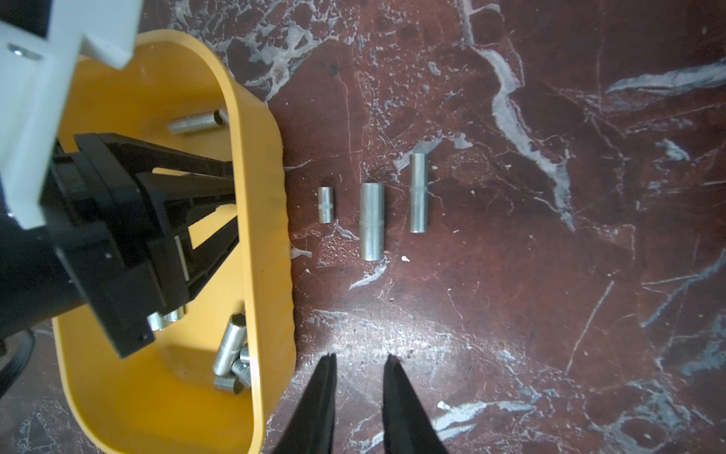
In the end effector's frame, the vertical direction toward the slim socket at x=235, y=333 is down.
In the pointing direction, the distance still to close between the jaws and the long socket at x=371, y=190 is 9 cm.
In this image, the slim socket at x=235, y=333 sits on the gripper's left.
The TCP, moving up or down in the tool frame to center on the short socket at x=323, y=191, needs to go 3 cm up.
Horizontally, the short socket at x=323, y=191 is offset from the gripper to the left.
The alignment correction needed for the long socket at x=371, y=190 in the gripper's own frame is 1 cm right and 3 cm up.
